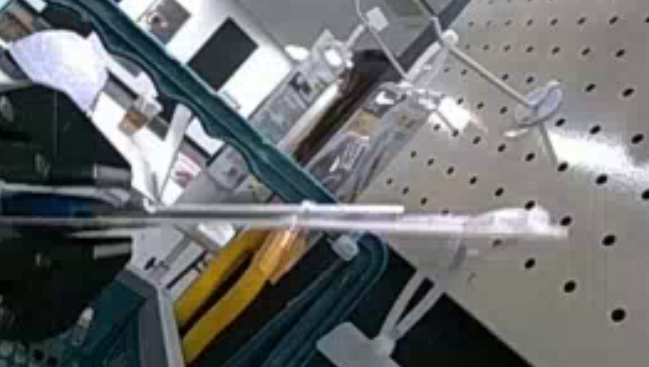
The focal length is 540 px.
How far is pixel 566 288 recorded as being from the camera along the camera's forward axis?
0.252 m

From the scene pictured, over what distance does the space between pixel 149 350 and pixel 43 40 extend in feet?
4.723

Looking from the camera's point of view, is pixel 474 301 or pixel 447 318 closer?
pixel 474 301

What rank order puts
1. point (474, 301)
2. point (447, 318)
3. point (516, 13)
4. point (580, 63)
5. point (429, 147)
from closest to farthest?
point (474, 301) < point (447, 318) < point (580, 63) < point (429, 147) < point (516, 13)

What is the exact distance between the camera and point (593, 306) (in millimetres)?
233

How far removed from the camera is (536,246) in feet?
0.917

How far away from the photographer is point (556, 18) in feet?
1.361

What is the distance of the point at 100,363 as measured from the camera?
1.061 ft

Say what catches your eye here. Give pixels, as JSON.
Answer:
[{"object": "white tag", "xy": [360, 360]}]

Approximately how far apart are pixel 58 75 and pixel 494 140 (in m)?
1.384

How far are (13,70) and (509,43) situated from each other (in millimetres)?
1374

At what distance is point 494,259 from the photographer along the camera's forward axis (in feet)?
0.973

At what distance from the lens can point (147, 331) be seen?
0.983ft

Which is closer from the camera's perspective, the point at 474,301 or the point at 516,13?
the point at 474,301

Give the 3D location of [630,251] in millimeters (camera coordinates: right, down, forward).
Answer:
(140, 31, 237)

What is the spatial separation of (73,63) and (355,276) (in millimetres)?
1512

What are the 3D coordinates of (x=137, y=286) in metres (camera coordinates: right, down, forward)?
(-0.112, 0.062, 0.326)

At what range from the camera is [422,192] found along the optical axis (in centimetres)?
39.5
